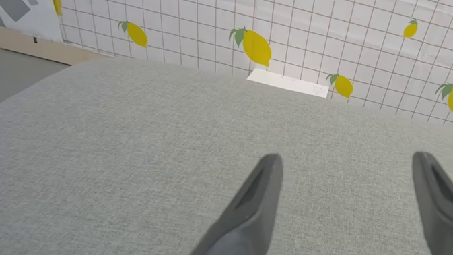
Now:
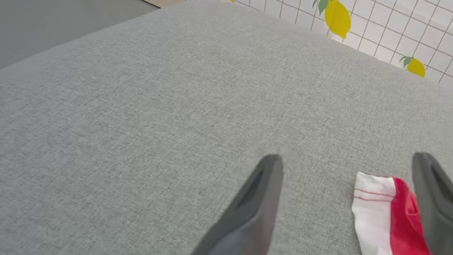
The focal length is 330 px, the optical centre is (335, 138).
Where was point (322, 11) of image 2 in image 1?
[239, 43]
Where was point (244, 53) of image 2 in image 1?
[134, 114]
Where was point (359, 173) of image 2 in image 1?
hidden
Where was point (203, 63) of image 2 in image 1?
[86, 134]
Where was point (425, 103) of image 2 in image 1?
[334, 130]
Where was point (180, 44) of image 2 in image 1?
[60, 118]
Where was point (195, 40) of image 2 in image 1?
[79, 110]
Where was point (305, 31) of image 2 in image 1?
[207, 75]
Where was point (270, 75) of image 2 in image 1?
[163, 133]
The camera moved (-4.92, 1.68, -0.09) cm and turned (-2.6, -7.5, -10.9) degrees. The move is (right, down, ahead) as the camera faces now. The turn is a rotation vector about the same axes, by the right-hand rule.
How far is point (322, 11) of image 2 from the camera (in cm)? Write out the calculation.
In image 1: (239, 43)
Lens distortion: small
With the camera's turn undone = (239, 43) rotated by (2.6, 7.5, 10.9) degrees = (304, 17)
Disparity in x = 304 - 322 = -18 px
Pixels from centre = 304 - 335 = -31 px
Depth = (focal length * move right - pixels from centre * move ahead) / disparity = (330 * (-4.92) - (-31) * (-0.09)) / (-18) = (-1623.6 - 2.79) / (-18) = -1626.39 / (-18) = 90.4 cm
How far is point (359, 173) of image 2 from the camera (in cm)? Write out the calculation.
In image 1: hidden, so can't triangulate
Estimated depth ≈ 23.6 cm
